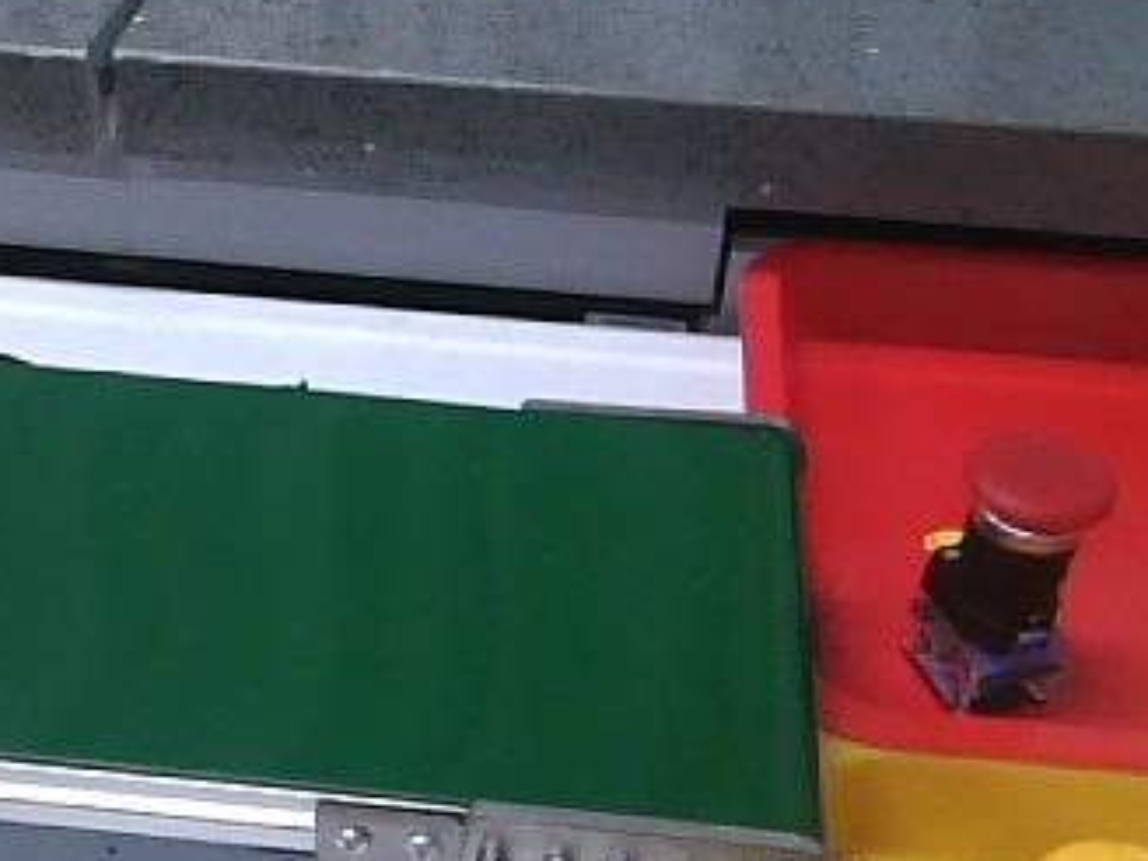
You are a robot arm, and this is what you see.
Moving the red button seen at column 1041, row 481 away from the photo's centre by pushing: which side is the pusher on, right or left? left
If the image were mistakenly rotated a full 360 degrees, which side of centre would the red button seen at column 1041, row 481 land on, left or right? right
